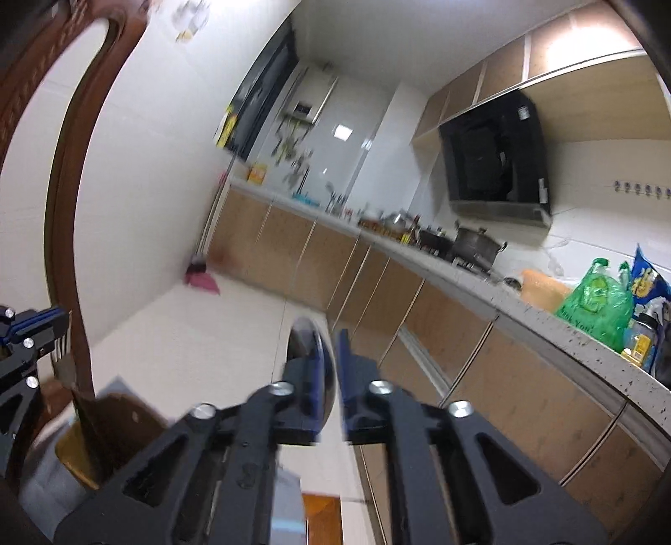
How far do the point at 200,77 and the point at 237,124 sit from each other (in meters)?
0.900

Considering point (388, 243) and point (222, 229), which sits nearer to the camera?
point (388, 243)

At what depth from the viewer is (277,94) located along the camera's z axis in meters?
2.034

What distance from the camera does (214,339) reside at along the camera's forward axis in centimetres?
122.2

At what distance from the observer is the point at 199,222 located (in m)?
1.611

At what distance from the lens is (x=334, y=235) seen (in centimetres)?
206.8

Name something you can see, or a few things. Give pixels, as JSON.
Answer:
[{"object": "fork", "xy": [63, 356]}]

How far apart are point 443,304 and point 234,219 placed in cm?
175.7

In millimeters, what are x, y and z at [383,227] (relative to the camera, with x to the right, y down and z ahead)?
(396, -352, 1930)

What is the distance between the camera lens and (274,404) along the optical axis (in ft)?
0.224

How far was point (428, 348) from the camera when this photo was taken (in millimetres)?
730

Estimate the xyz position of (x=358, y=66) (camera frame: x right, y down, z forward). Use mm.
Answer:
(268, -2124, 2004)

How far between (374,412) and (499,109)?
1.497 meters

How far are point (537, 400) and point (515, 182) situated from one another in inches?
43.46

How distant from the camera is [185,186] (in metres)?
1.185

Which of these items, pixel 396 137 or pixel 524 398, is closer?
pixel 524 398

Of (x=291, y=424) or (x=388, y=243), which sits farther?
(x=388, y=243)

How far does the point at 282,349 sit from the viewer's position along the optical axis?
1418mm
